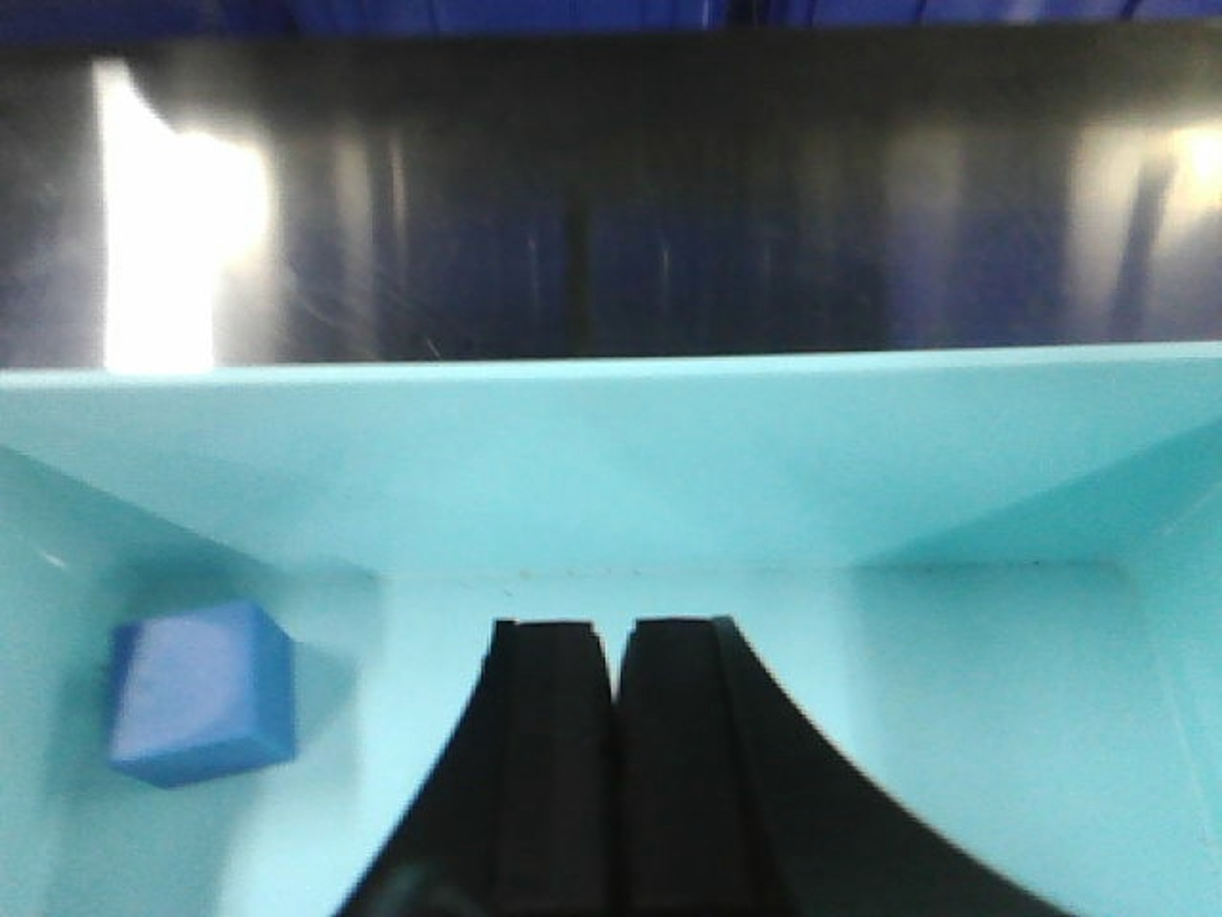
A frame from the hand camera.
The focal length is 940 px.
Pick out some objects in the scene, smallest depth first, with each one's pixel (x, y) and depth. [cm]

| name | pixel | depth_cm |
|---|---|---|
| blue cube | [199, 694] | 23.3 |
| light blue plastic bin | [991, 579] | 28.4 |

